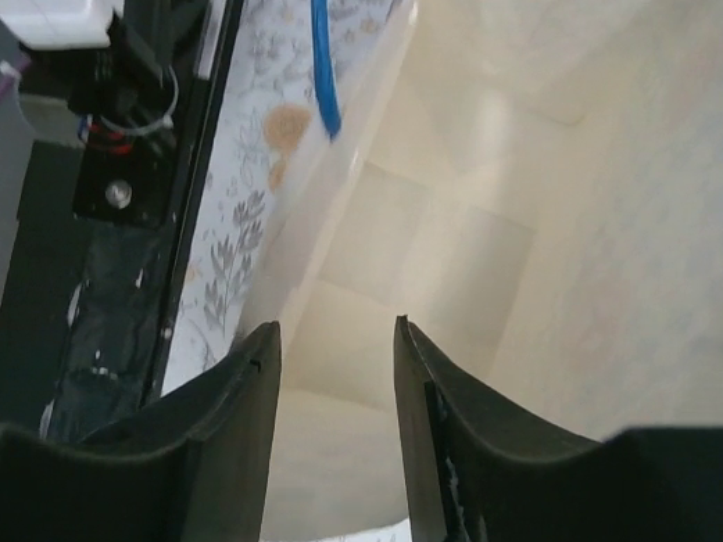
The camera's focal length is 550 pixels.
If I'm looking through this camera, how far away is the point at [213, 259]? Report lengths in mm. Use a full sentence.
The camera is separated from the point at [213, 259] by 408 mm.
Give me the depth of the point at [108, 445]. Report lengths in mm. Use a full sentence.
The estimated depth of the point at [108, 445] from the camera is 66 mm.
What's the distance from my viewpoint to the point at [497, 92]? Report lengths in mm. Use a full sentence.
Measured from the camera, the point at [497, 92] is 431 mm away.
